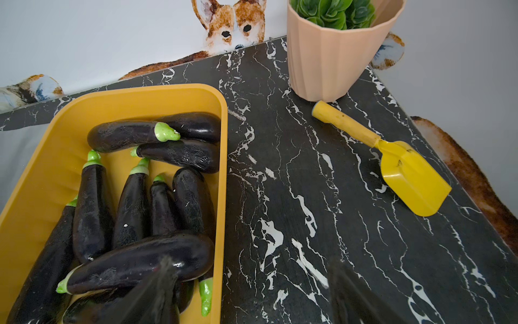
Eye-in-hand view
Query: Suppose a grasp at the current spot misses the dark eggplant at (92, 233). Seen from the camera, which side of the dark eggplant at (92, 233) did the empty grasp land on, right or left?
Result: right
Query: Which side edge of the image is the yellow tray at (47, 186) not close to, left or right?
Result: right
